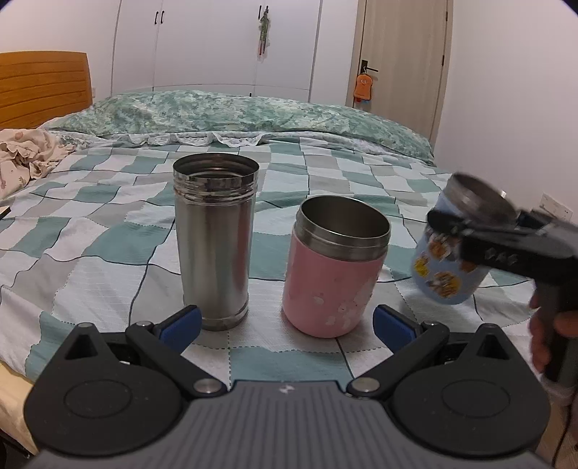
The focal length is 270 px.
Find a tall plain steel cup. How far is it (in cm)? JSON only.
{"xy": [215, 186], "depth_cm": 16.9}
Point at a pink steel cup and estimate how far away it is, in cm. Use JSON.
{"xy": [340, 238], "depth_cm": 18.5}
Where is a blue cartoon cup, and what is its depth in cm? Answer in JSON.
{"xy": [448, 279], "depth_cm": 21.4}
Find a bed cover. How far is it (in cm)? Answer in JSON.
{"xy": [89, 235], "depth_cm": 31.8}
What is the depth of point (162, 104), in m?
0.971
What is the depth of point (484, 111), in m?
1.493
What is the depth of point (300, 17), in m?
1.574
